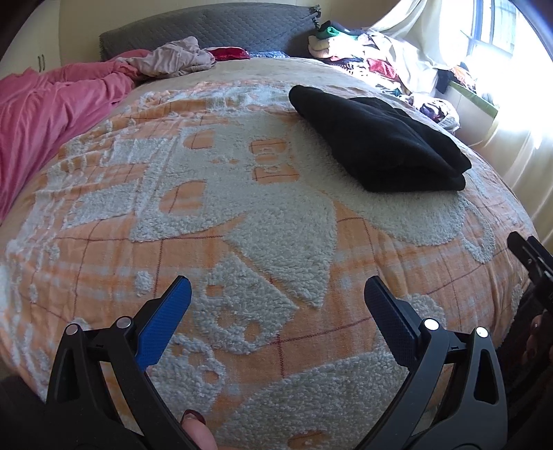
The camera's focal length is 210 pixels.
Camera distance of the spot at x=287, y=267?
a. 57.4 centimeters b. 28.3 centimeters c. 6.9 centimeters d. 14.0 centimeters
d
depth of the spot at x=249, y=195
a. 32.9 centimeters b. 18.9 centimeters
b
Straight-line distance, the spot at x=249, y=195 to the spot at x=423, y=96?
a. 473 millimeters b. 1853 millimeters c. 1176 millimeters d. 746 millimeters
b
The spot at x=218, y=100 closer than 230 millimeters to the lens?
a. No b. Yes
a
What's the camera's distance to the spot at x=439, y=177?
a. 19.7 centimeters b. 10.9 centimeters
a
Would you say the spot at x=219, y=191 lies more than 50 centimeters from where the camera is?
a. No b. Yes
a
